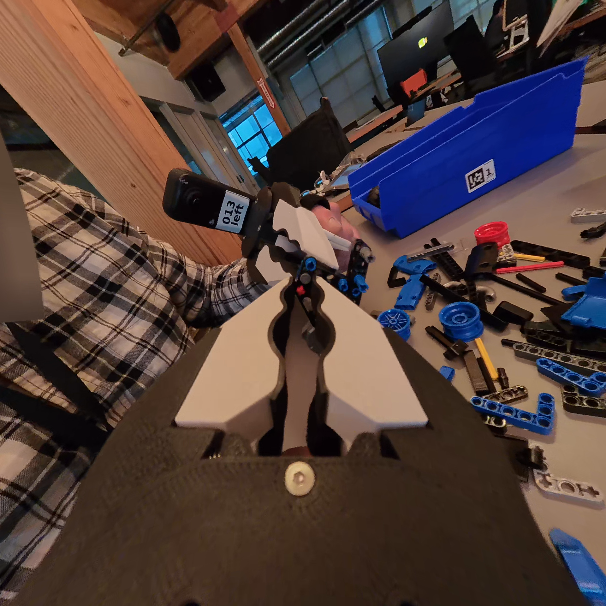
1. Which is nearer to us in this shot, point <561, 215> or point <217, 177>?
Point <561, 215>
2. Looking at this photo, what's the depth of point <519, 169> (m)? A rough figure will do.
About 0.38 m
3. How far from the camera would you say point <100, 411> is (m)? A rough figure will do.
About 0.22 m
4. Can you measure point <338, 151> to point <159, 146> (m)? A rough figure will do.
About 0.69 m
5. Work out whether point <159, 146> or point <338, 151> is the more distant one.
Point <338, 151>
